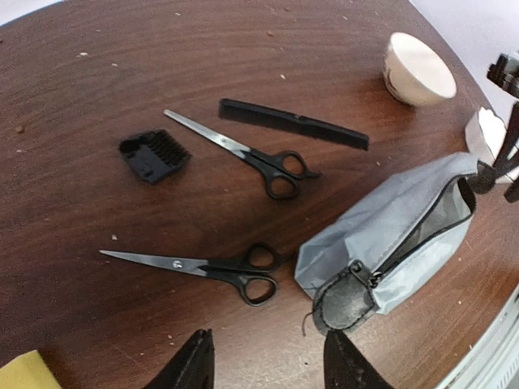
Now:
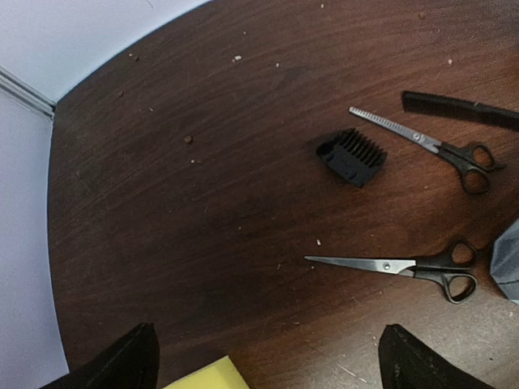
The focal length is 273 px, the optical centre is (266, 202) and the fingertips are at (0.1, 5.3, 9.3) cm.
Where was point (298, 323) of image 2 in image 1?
[95, 318]
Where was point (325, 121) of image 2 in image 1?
[140, 122]
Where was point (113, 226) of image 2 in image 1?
out of view
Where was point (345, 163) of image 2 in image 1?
[144, 161]
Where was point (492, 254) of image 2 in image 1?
[297, 259]
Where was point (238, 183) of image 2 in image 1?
[52, 175]
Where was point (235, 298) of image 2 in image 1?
[40, 289]
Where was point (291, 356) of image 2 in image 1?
[93, 353]
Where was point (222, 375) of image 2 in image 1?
[30, 370]
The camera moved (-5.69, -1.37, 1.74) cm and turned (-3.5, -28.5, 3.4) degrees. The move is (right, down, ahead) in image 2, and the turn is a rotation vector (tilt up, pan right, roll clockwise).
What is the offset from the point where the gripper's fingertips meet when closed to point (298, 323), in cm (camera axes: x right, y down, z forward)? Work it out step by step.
In image 1: (95, 318)
Lens distortion: too large to triangulate
Estimated depth ≈ 21.1 cm
Right of the camera ≈ 2.6 cm
Down from the camera ≈ 10.1 cm
Offset = (right, down, depth) - fingertips = (2.6, 10.1, 21.1) - (0.1, 5.3, 9.3) = (2.5, 4.8, 11.8) cm
Would the fingertips close on that exact spot? no
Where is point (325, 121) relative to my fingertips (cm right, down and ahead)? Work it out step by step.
In image 1: (140, 122)
Lens distortion: too large to triangulate
Estimated depth ≈ 25.1 cm
Right of the camera ≈ 5.7 cm
Down from the camera ≈ -7.8 cm
Offset = (right, down, depth) - fingertips = (5.7, -7.8, 25.1) - (0.1, 5.3, 9.3) = (5.6, -13.1, 15.8) cm
Would the fingertips close on that exact spot? no
